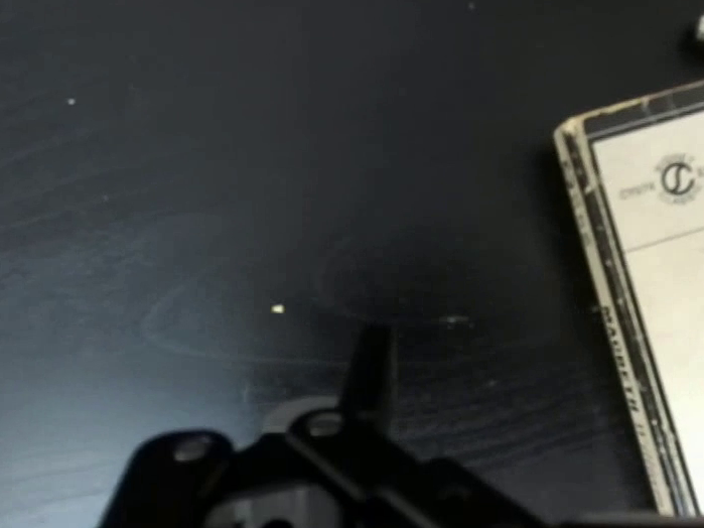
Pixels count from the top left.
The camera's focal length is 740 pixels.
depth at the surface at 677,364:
0.158 meters
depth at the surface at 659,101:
0.154 meters
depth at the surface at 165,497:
0.101 meters
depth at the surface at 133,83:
0.176 meters
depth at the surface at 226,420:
0.174 meters
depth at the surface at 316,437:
0.113 meters
